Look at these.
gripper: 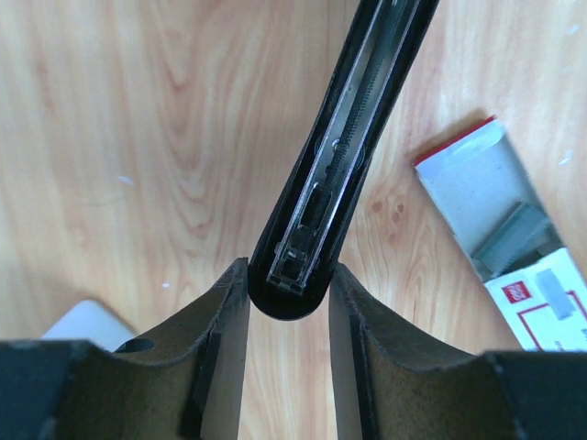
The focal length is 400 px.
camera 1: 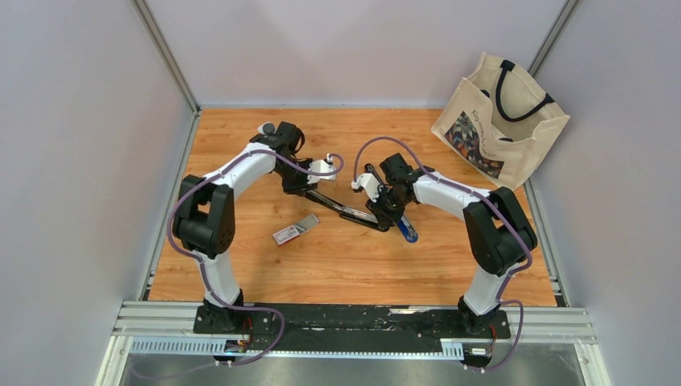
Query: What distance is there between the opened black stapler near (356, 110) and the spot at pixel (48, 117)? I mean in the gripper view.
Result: about 162 mm
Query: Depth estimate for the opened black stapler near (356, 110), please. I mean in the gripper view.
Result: about 121 mm
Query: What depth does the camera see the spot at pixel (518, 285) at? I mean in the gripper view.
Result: about 186 mm
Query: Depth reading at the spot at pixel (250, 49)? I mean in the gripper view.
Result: about 173 mm
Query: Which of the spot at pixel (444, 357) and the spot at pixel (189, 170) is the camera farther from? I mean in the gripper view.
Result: the spot at pixel (189, 170)
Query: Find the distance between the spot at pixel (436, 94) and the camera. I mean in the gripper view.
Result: about 171 mm
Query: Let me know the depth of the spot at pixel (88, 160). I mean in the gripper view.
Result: about 204 mm
